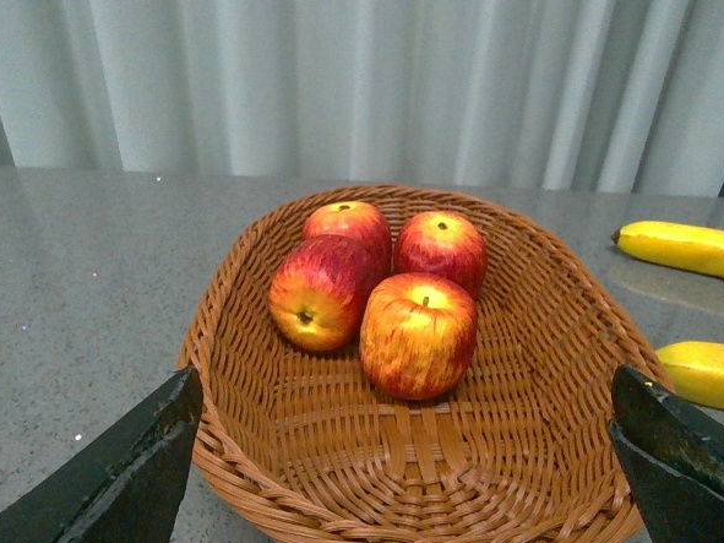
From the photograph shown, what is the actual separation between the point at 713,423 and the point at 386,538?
0.369 feet

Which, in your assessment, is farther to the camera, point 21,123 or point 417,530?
point 21,123

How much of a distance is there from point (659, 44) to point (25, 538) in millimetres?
713

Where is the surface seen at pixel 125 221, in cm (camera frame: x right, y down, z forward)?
(-25.5, -5.4, 52.2)

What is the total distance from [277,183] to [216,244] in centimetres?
18.9

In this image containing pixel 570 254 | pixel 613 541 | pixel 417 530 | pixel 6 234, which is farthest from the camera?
pixel 6 234

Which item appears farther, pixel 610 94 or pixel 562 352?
pixel 610 94

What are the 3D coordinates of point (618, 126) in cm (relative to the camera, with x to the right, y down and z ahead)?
(33.1, -18.7, 63.2)

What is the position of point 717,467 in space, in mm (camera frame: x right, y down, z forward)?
(52, 29, 72)

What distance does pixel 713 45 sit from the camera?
1.878 ft

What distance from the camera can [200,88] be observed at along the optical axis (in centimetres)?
64.3

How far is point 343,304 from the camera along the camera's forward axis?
295 millimetres

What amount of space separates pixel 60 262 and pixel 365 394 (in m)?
0.324

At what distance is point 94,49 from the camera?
0.607 m

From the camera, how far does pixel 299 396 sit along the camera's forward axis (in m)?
0.288

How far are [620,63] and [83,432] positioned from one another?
0.680 meters

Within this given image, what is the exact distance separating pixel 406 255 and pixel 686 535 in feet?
0.904

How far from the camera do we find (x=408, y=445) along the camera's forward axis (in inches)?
10.20

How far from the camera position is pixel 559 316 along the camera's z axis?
31.5 centimetres

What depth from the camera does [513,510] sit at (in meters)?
0.227

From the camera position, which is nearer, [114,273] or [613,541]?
[613,541]

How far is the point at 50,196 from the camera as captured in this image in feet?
1.887

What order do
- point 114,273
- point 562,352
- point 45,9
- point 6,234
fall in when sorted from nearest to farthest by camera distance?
point 562,352 < point 114,273 < point 6,234 < point 45,9
